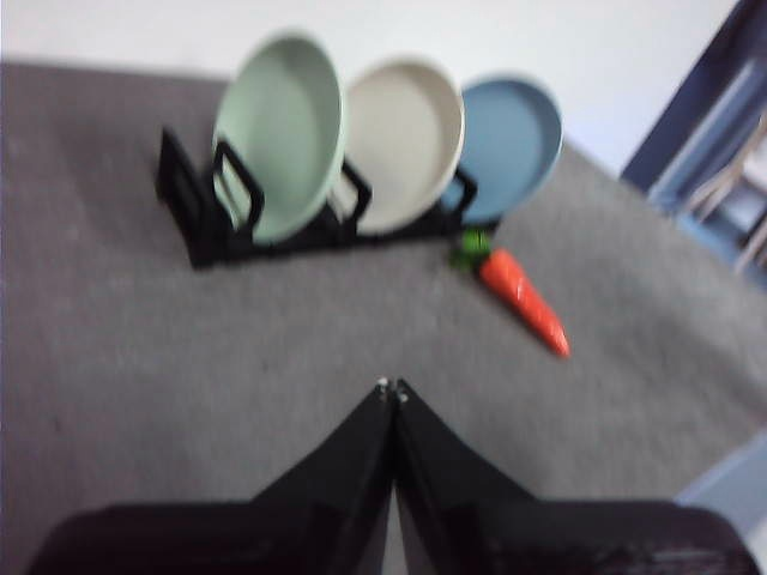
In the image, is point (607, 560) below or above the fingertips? below
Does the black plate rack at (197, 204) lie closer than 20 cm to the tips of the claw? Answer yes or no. no
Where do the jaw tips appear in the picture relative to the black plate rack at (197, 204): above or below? below
